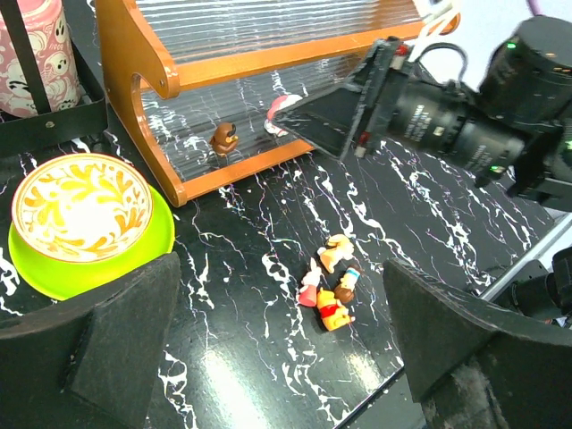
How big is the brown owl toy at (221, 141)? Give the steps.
True size ~ 3.9 cm
Endpoints: (213, 150), (235, 128)
Size in the image = sqrt((235 - 213)**2 + (150 - 128)**2) = 31 px
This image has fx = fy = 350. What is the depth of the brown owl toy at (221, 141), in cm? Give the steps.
Distance = focal length * true size / size in the image = 350 * 3.9 / 31 = 44.0 cm
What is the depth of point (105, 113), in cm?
39.4
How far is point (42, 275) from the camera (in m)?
0.326
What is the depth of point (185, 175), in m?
0.439
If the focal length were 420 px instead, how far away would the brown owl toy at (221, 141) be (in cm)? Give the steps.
Distance = focal length * true size / size in the image = 420 * 3.9 / 31 = 52.8 cm
